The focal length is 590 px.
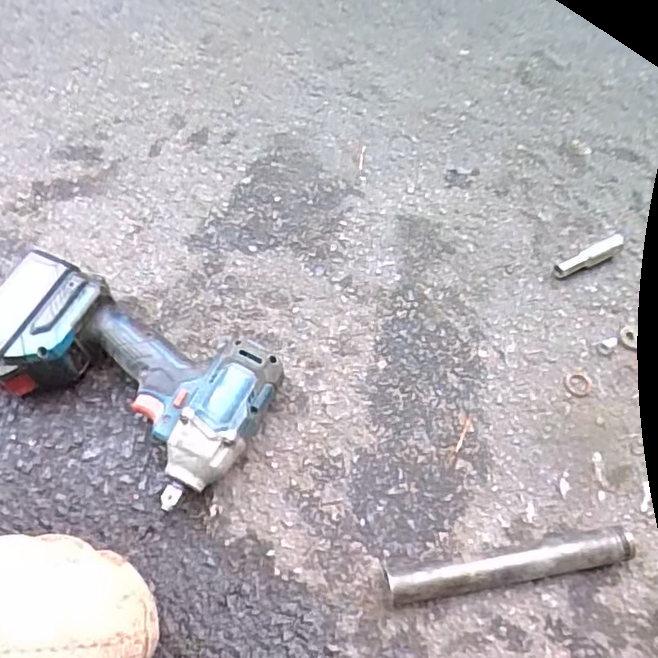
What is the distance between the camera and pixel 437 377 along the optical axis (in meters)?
0.56

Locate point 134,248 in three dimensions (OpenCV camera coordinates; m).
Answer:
(-0.201, -0.083, 0.612)

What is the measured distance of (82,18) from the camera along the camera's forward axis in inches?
29.93

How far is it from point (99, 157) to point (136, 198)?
0.07 meters

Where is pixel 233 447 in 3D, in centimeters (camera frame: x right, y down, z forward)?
(-7.6, 9.4, 46.9)

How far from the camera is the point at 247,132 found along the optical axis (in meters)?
0.69

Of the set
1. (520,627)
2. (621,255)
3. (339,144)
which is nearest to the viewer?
(520,627)

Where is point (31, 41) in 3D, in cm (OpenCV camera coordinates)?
(-36.5, -35.3, 72.8)

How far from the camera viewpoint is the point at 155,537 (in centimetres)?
48.1

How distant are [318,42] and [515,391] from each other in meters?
0.51

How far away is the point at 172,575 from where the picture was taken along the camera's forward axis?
18.41 inches

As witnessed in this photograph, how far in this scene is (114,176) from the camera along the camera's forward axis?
64.7 cm

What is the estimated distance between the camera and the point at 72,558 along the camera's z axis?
43.4 cm

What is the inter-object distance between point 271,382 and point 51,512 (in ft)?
0.69

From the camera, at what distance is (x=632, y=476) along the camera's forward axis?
0.52m

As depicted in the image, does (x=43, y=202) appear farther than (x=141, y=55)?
No

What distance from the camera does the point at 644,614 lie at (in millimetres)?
465

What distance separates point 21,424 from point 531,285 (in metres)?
0.50

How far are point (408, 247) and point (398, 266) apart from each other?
0.03m

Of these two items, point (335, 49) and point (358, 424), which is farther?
point (335, 49)

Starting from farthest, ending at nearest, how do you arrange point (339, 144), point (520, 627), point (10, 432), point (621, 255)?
point (339, 144)
point (621, 255)
point (10, 432)
point (520, 627)

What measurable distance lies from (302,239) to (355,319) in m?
0.11

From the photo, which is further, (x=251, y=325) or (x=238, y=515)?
(x=251, y=325)
